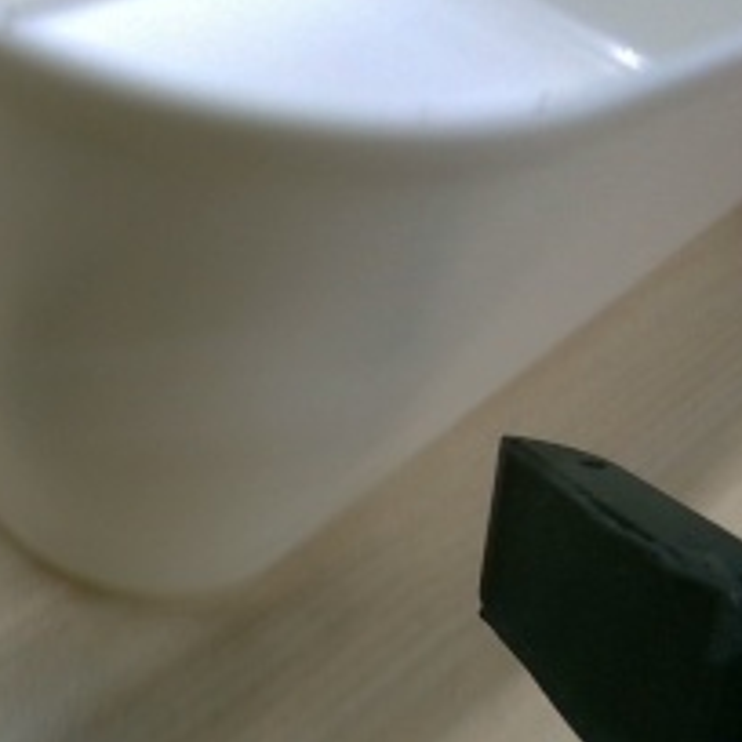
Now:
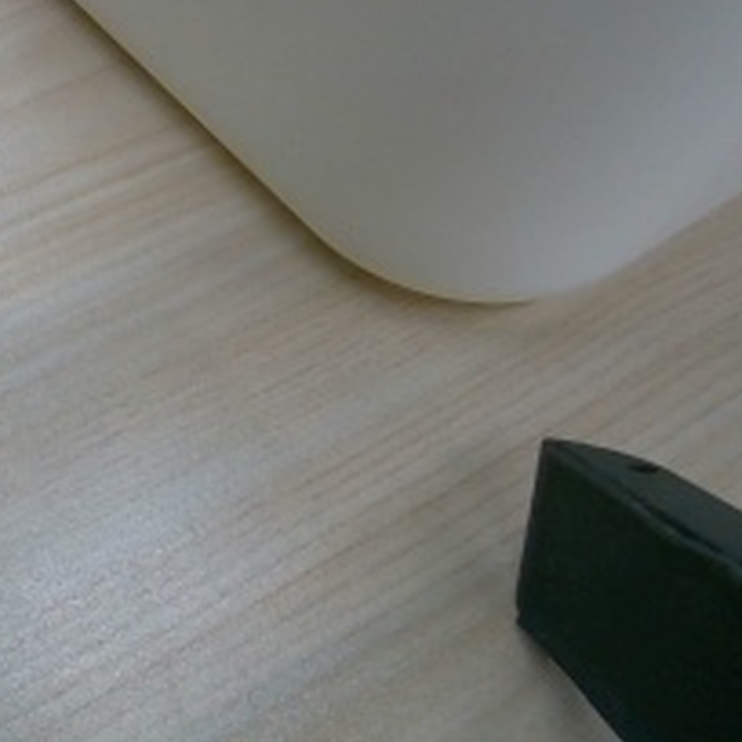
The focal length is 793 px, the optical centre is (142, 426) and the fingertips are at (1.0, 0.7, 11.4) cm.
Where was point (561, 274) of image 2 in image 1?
[226, 567]
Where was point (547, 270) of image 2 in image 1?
[214, 562]
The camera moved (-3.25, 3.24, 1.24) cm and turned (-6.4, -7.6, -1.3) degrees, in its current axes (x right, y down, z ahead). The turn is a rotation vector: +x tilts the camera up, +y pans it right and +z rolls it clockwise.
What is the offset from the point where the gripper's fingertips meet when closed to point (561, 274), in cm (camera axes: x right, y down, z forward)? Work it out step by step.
Same point in image 1: (226, 567)
Lens distortion: small
Without the rotation = (226, 567) rotated by (6.4, 7.6, 1.3) degrees = (330, 482)
Shift in x = 330 − 561 = -231 px
Pixels from centre = 330 − 142 = 188 px
Depth = (focal length × move right − pixels from centre × move ahead) ÷ shift = (793 × (-3.25) − 188 × 1.24) ÷ (-231) = (-2577.25 − 233.12) ÷ (-231) = -2810.37 ÷ (-231) = 12.2 cm
Right of the camera = (x − centre x) × depth ÷ focal length = (561 − 142) × 12.2 ÷ 793 = 6.4 cm
Down from the camera = (y − centre y) × depth ÷ focal length = (274 − 426) × 12.2 ÷ 793 = -2.3 cm
From the fingertips = (right, down, depth) − fingertips = (6.4, -2.3, 12.2) − (1.0, 0.7, 11.4) = (5.4, -3.0, 0.8) cm
Between the fingers? no
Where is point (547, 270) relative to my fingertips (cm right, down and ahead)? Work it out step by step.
Same point in image 1: (214, 562)
Lens distortion: small
Without the rotation = (214, 562) rotated by (6.4, 7.6, 1.3) degrees = (318, 477)
Shift in x = 318 − 547 = -229 px
Pixels from centre = 318 − 142 = 176 px
Depth = (focal length × move right − pixels from centre × move ahead) ÷ shift = (793 × (-3.25) − 176 × 1.24) ÷ (-229) = (-2577.25 − 218.24) ÷ (-229) = -2795.49 ÷ (-229) = 12.2 cm
Right of the camera = (x − centre x) × depth ÷ focal length = (547 − 142) × 12.2 ÷ 793 = 6.2 cm
Down from the camera = (y − centre y) × depth ÷ focal length = (270 − 426) × 12.2 ÷ 793 = -2.4 cm
From the fingertips = (right, down, depth) − fingertips = (6.2, -2.4, 12.2) − (1.0, 0.7, 11.4) = (5.2, -3.1, 0.8) cm
Between the fingers? no
